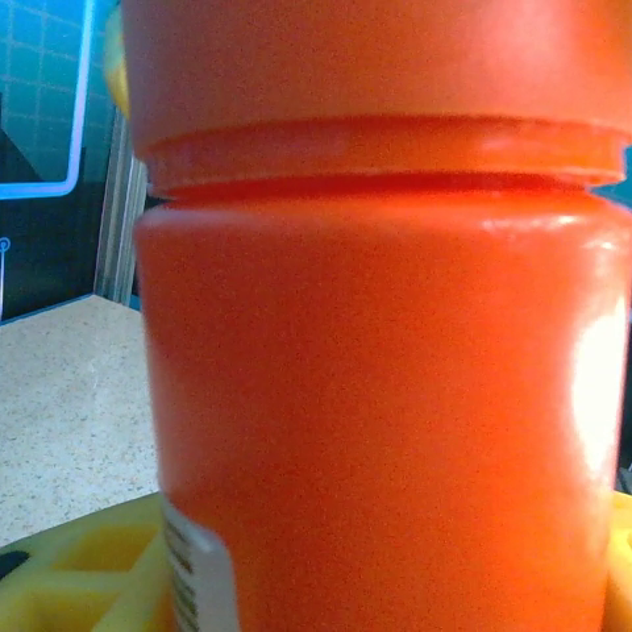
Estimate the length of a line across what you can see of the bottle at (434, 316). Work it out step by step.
Real size ≈ 5.1 cm
Opposite edges: (144, 316), (628, 316)
Size in pixels = 628 - 144 = 484 px
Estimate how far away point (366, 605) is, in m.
0.048
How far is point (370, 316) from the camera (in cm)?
4.4
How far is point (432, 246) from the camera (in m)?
0.043
